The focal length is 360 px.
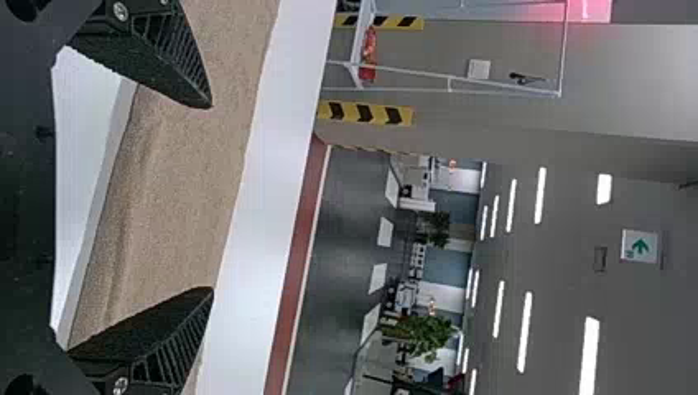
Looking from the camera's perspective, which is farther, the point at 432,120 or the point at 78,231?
the point at 432,120

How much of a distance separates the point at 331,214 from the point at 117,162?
350.1cm

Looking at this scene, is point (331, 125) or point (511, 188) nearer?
point (331, 125)

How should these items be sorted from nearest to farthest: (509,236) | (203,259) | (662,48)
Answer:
(203,259)
(662,48)
(509,236)

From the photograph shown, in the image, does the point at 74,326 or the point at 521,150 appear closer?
the point at 74,326

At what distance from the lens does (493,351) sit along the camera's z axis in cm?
779.5

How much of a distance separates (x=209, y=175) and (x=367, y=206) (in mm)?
5061

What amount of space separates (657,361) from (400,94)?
8.539 ft

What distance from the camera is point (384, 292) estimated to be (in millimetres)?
8304

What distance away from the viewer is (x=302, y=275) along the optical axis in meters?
3.156

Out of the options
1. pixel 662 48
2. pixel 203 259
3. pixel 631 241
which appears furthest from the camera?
pixel 631 241

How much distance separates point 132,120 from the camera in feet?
0.901

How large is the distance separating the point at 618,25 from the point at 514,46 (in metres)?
0.565

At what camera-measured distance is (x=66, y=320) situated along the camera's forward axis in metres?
0.251

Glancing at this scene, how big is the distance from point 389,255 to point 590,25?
6.745 m

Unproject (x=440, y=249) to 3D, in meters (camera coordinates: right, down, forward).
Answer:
(3.258, 2.023, 13.550)

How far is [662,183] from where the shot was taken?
9.056 ft

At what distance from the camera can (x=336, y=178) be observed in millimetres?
3761

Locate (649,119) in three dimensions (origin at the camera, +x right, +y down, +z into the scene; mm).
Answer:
(1587, -413, 1905)

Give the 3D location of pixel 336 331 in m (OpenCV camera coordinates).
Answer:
(-0.232, 1.775, 4.666)

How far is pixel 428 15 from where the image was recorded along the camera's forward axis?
2.303m

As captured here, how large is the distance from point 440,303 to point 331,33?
40.484ft

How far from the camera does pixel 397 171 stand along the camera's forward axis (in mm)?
7686
